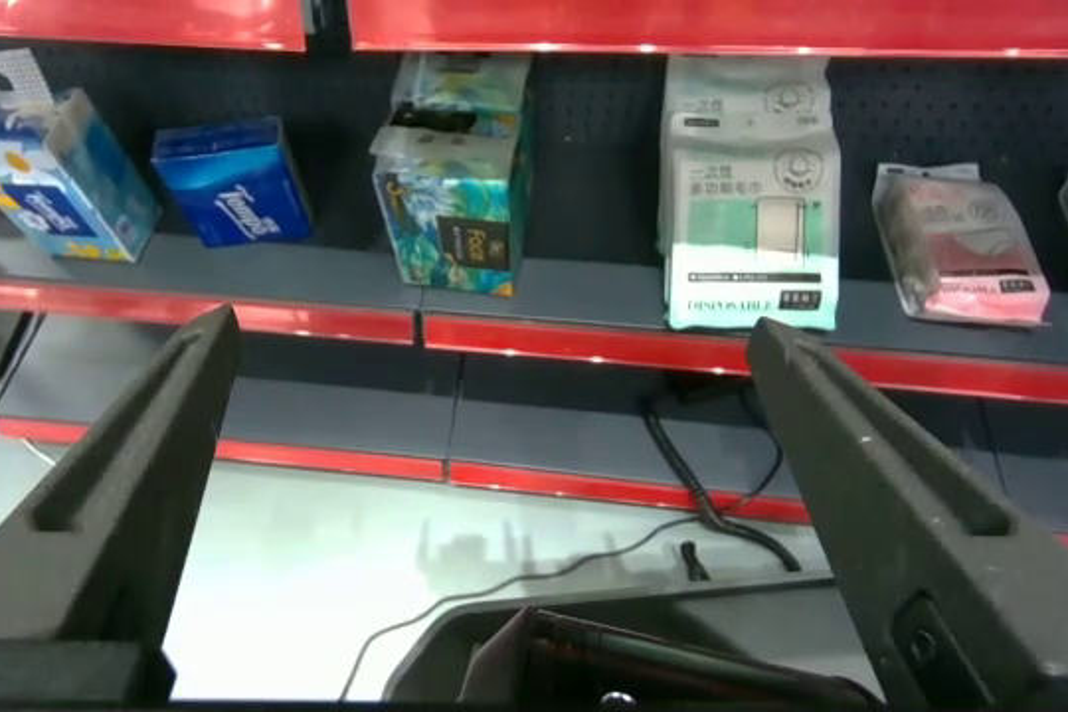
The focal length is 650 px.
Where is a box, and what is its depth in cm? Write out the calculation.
Position in the image: (224, 165)
Edge pixels: (172, 192), (298, 177)
Size in pixels = sqrt((298 - 172)^2 + (192 - 177)^2) = 127 px
Physical size ≈ 14.6 cm
Distance from the camera = focal length * physical size / size in pixels = 650 * 14.6 / 127 = 74.7 cm
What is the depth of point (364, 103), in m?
0.849
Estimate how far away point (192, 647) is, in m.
1.131
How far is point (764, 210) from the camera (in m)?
0.690
